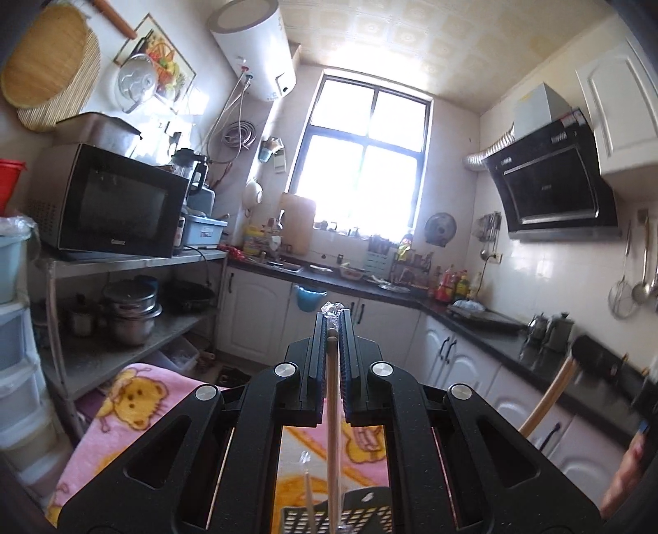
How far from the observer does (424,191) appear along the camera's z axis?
206.6cm

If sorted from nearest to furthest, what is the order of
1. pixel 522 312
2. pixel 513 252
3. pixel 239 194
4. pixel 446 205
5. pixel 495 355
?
pixel 495 355 < pixel 522 312 < pixel 513 252 < pixel 239 194 < pixel 446 205

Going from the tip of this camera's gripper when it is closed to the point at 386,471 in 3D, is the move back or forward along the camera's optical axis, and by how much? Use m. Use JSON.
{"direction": "forward", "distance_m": 0.222}

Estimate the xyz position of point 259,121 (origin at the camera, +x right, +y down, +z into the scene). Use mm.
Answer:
(-529, -1086, 1689)

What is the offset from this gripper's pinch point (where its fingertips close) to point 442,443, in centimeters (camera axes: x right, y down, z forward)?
(3.5, 2.0, -7.4)

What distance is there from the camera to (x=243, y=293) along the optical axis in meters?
1.514

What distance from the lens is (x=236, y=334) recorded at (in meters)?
1.535

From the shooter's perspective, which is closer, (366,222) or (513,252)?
(513,252)

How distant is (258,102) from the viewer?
166.7cm

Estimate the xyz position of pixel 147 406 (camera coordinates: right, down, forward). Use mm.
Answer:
(-363, 288, 349)

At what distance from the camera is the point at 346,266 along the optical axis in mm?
1903

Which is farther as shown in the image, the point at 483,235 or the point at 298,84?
the point at 298,84

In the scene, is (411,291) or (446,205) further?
(446,205)

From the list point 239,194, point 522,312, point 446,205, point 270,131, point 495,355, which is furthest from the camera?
point 446,205

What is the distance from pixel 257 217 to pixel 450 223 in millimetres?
1658

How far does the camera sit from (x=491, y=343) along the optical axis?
79.4 cm

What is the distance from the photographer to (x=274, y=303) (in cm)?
151.6

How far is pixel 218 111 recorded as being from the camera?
1430 mm

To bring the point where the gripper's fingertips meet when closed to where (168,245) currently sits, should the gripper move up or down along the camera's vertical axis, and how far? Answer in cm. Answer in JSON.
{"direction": "up", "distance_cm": 8.8}

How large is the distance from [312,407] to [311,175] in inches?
88.50

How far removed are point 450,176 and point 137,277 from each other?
8.093ft

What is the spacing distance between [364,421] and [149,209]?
77.2 centimetres

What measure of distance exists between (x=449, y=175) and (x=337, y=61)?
1551mm

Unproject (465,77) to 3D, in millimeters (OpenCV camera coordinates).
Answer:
(1224, -1652, 1567)

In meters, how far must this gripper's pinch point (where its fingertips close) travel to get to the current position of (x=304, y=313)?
1.422

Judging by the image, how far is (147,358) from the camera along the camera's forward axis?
2.581 ft

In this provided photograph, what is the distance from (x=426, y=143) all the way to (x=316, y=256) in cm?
150.9
